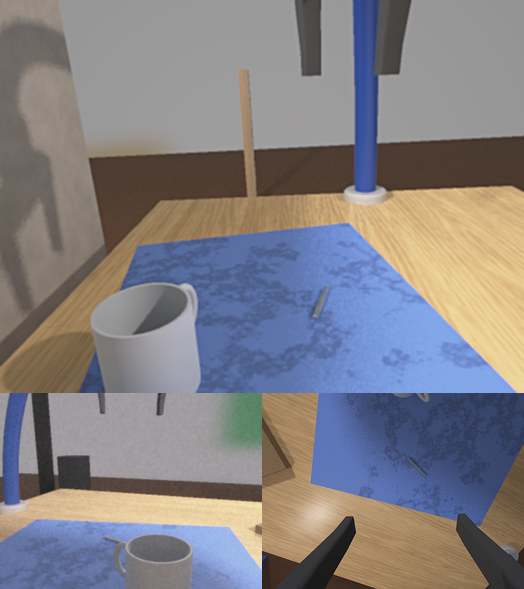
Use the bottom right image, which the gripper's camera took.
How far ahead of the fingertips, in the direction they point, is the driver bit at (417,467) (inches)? 10.5 inches from the fingertips.
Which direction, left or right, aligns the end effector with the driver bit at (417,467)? Looks like right.
